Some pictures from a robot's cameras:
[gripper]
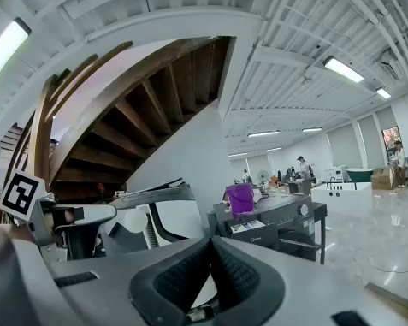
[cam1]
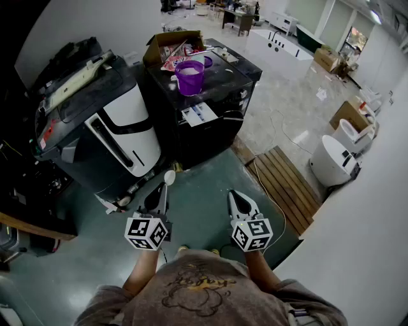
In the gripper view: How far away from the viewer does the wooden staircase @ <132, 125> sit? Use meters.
Roughly 1.25 m.
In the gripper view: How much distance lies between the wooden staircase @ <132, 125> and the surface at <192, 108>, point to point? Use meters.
Best guess: 1.06 m.
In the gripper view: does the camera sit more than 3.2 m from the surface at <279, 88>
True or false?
False
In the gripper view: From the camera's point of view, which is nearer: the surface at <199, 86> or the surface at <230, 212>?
The surface at <230, 212> is closest.
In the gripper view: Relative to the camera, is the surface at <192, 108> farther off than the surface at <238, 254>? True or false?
True
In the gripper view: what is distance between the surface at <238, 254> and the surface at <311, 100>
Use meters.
~4.06 m
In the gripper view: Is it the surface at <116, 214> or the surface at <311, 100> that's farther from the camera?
The surface at <311, 100> sits farther back.
